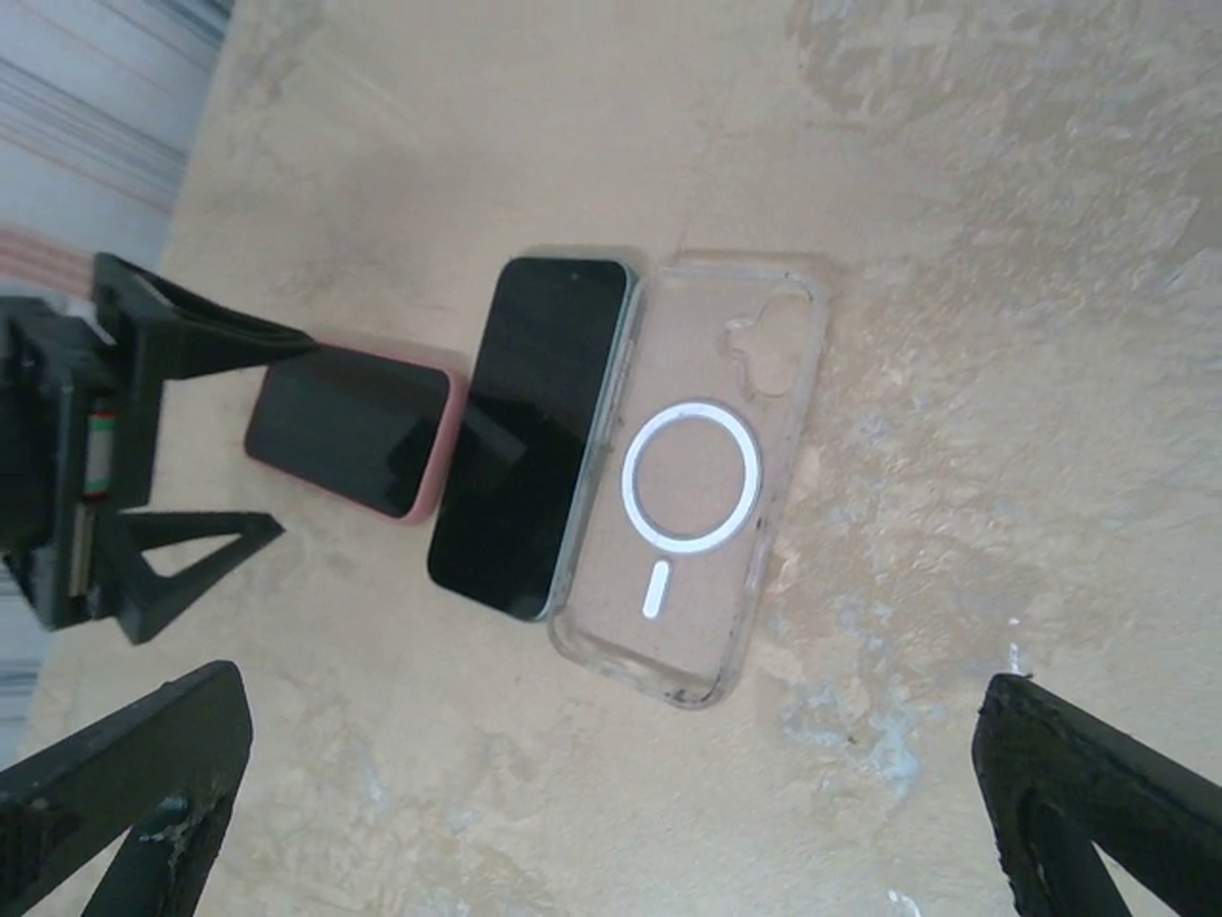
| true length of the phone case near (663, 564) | 6.4 inches |
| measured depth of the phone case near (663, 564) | 10.7 inches |
